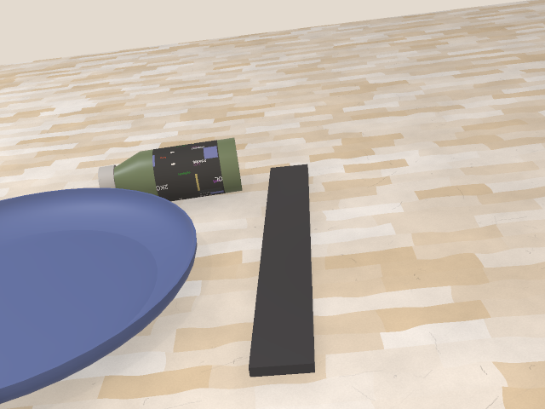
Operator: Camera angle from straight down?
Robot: Approx. 65°.
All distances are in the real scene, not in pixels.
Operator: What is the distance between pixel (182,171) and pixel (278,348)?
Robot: Approx. 0.23 metres.
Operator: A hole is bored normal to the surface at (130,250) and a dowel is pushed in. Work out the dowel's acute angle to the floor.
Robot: Approx. 90°.
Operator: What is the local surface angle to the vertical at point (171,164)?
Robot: Approx. 40°.
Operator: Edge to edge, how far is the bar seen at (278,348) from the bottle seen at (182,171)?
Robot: Approx. 0.02 metres.
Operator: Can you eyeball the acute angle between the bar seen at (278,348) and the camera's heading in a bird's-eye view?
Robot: Approx. 5°.
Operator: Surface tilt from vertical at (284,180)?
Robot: Approx. 90°.
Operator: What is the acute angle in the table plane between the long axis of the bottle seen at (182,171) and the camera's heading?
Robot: Approx. 88°.
